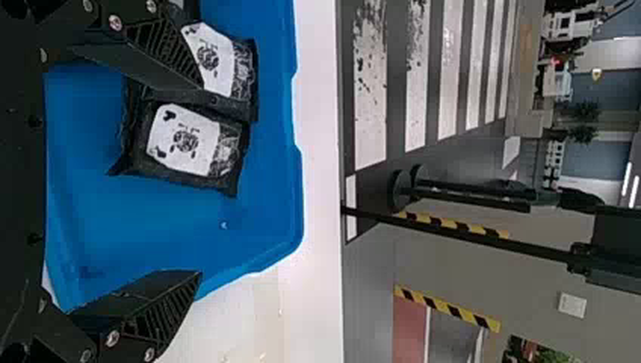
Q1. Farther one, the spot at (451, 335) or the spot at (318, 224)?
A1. spot at (451, 335)

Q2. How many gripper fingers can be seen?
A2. Two

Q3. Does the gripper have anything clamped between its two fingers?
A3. No, the fingers are wide apart

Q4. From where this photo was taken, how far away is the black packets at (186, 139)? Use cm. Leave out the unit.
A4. 30.0

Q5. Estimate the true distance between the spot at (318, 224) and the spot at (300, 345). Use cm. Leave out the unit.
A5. 20.4

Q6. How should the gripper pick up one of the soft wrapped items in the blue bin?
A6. Grip it gently by its sides

